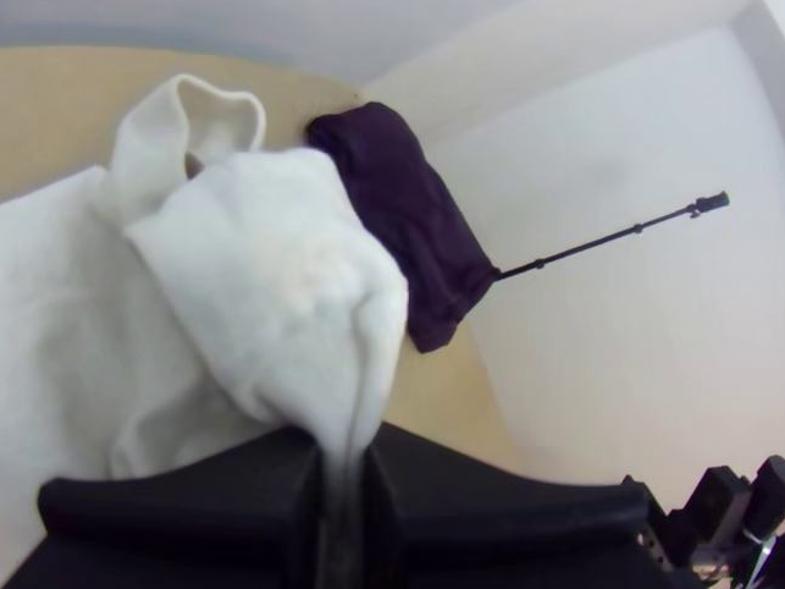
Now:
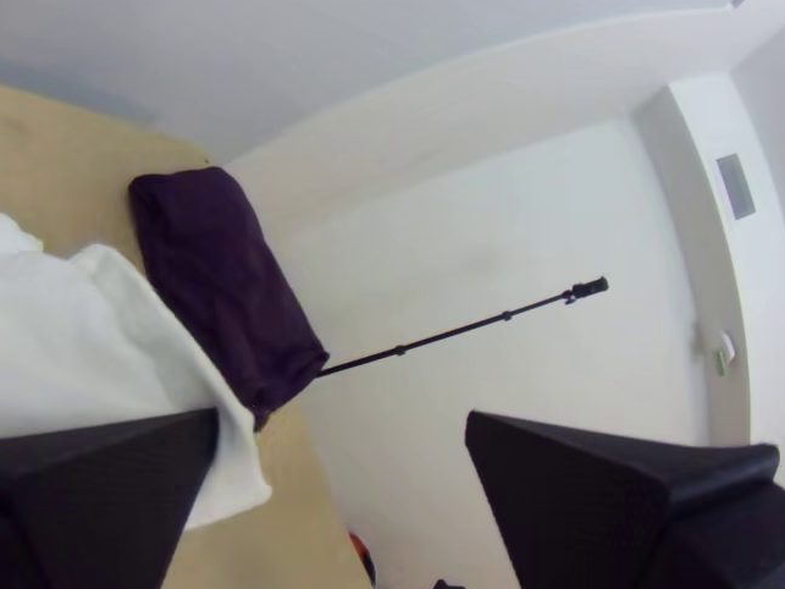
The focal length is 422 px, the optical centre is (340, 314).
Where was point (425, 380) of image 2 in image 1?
[560, 294]
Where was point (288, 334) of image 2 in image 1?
[464, 252]
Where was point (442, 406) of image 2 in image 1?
[582, 323]
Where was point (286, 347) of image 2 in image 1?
[463, 264]
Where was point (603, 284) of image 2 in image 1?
[724, 198]
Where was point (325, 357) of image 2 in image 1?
[495, 272]
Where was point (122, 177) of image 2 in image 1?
[297, 119]
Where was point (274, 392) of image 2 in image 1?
[459, 307]
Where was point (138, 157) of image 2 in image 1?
[302, 99]
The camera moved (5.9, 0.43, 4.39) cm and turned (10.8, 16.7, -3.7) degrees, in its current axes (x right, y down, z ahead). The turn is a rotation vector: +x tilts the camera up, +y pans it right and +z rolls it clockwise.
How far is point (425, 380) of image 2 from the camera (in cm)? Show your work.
Same point in image 1: (560, 294)
Lens distortion: too large to triangulate
Estimated depth ≈ 162.8 cm
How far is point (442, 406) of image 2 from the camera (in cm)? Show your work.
Same point in image 1: (582, 323)
Lens distortion: too large to triangulate
Estimated depth ≈ 161.1 cm
